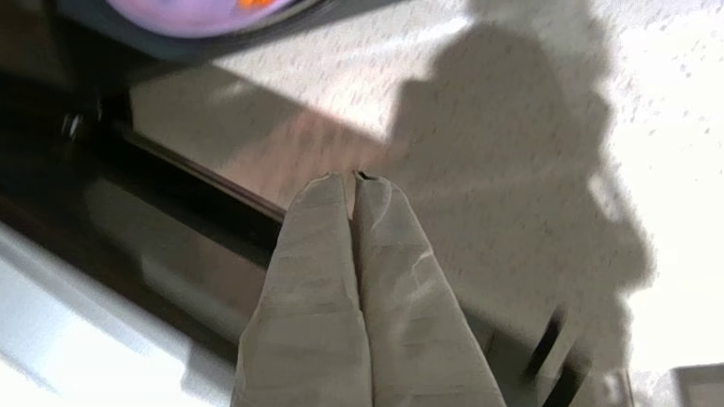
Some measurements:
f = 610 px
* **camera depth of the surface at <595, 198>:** 37.1cm.
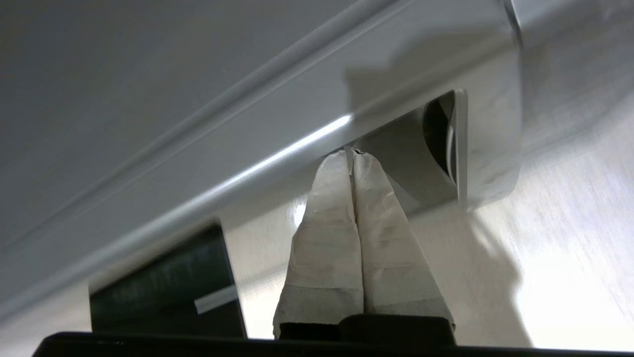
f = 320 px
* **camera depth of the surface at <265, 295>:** 39.9cm.
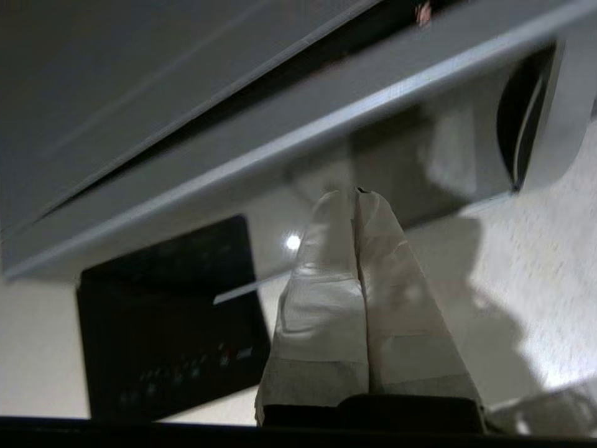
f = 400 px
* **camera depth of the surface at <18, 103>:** 31.1cm.
